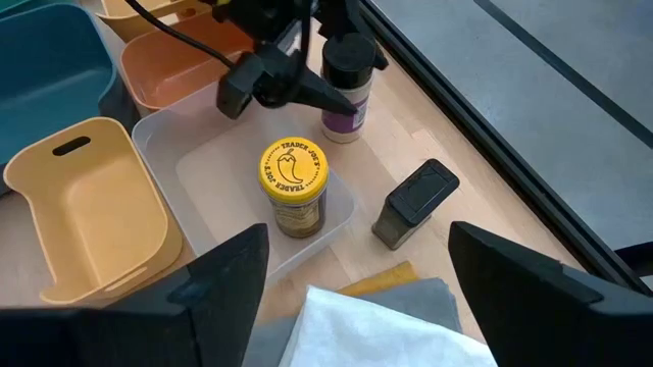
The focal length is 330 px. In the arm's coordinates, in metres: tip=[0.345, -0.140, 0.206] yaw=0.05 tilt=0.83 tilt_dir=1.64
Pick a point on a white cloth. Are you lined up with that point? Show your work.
White cloth: pixel (350, 332)
Spot straight below the gripper: (341, 308)
Gap right in the image ~ 0.007 m
Gap up in the image ~ -0.017 m
Image right, in the arm's axes = (cos(yaw), sin(yaw)) = (cos(0.05), sin(0.05)) = (0.999, 0.050)
Image up, in the arm's axes = (-sin(yaw), cos(yaw)) = (-0.050, 0.999)
Move = gap right * image right + gap up * image up = 0.007 * (0.999, 0.050) + (-0.017) * (-0.050, 0.999) = (0.008, -0.017) m
Target = tip + move = (0.345, -0.140) + (0.008, -0.017) = (0.353, -0.157) m
Length of the move = sqrt(0.008**2 + (-0.017)**2) = 0.019 m
Lined up (within 0.02 m)? 0.019 < 0.02, so yes
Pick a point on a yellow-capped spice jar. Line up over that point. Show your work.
Yellow-capped spice jar: pixel (293, 167)
Spot straight below the gripper: (341, 308)
Gap right in the image ~ -0.034 m
Gap up in the image ~ 0.082 m
Image right, in the arm's axes = (cos(yaw), sin(yaw)) = (cos(0.05), sin(0.05)) = (0.999, 0.050)
Image up, in the arm's axes = (-sin(yaw), cos(yaw)) = (-0.050, 0.999)
Move = gap right * image right + gap up * image up = -0.034 * (0.999, 0.050) + 0.082 * (-0.050, 0.999) = (-0.038, 0.080) m
Target = tip + move = (0.345, -0.140) + (-0.038, 0.080) = (0.307, -0.060) m
Length of the move = sqrt((-0.038)**2 + 0.080**2) = 0.089 m
Lined up before the move (within 0.02 m)? 0.089 >= 0.02, so no
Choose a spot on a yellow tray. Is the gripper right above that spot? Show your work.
Yellow tray: pixel (107, 229)
Spot straight below the gripper: (341, 308)
Gap right in the image ~ -0.227 m
Gap up in the image ~ 0.073 m
Image right, in the arm's axes = (cos(yaw), sin(yaw)) = (cos(0.05), sin(0.05)) = (0.999, 0.050)
Image up, in the arm's axes = (-sin(yaw), cos(yaw)) = (-0.050, 0.999)
Move = gap right * image right + gap up * image up = -0.227 * (0.999, 0.050) + 0.073 * (-0.050, 0.999) = (-0.230, 0.062) m
Target = tip + move = (0.345, -0.140) + (-0.230, 0.062) = (0.115, -0.078) m
Length of the move = sqrt((-0.230)**2 + 0.062**2) = 0.238 m
Lined up (within 0.02 m)? 0.238 >= 0.02, so no
